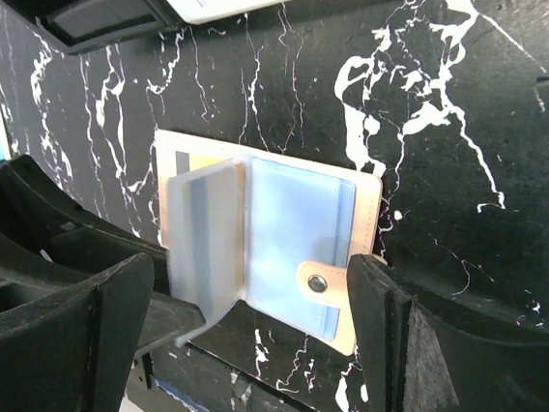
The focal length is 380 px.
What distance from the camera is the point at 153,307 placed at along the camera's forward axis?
174 mm

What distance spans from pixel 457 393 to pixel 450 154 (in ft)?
0.376

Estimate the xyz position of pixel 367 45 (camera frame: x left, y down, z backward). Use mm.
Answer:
(-40, -69, -166)

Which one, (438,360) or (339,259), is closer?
(438,360)

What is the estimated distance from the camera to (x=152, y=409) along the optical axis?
39.5cm

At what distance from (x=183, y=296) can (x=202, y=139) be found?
0.329 ft

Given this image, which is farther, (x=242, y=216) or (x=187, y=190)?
(x=242, y=216)

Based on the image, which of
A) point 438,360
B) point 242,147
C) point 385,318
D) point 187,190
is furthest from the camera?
point 242,147

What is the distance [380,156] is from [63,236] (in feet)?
0.551

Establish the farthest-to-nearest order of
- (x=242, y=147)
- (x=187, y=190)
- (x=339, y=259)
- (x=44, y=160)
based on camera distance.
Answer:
(x=44, y=160) > (x=242, y=147) > (x=339, y=259) > (x=187, y=190)

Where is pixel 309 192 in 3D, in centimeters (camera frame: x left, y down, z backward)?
(-1.8, -0.7, -19.7)

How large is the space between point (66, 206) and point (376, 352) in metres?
0.175

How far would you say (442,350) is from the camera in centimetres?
7.1

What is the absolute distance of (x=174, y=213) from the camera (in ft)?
0.573

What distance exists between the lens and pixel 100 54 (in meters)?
0.281

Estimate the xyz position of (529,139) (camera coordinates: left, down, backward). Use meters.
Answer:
(-0.094, -0.024, -0.141)

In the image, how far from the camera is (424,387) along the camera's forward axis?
0.256ft

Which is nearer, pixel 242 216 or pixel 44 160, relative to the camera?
pixel 242 216

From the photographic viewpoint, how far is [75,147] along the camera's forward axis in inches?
13.40

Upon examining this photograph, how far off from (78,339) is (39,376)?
1.6 centimetres

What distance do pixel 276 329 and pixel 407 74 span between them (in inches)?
6.70

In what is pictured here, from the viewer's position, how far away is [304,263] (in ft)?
0.637

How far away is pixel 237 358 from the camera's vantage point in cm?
28.1
